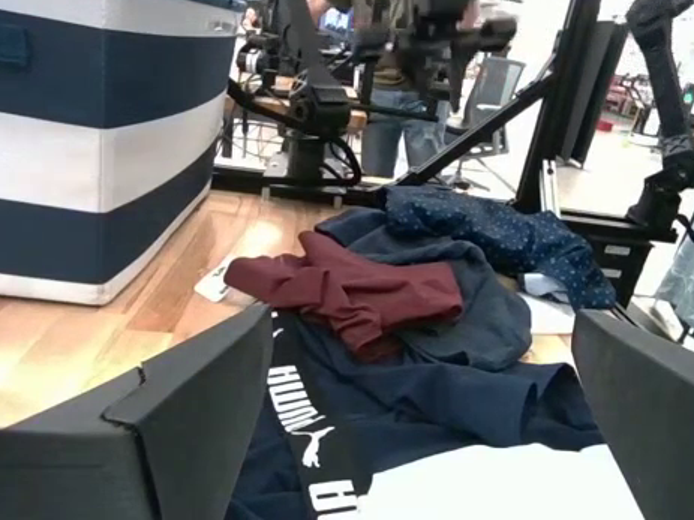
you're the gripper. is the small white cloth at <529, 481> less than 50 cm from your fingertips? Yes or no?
Yes
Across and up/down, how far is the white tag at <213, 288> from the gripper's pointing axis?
18.5 cm left; 14.9 cm down
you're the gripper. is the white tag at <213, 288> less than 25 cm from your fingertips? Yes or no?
No
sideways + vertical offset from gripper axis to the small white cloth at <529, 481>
7.5 cm right; 16.3 cm down
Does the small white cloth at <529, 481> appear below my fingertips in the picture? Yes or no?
Yes
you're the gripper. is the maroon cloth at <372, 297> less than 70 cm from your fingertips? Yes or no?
Yes
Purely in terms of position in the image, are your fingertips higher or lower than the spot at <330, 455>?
Higher
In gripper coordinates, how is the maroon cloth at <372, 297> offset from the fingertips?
1.9 cm left; 13.1 cm down; 30.4 cm forward
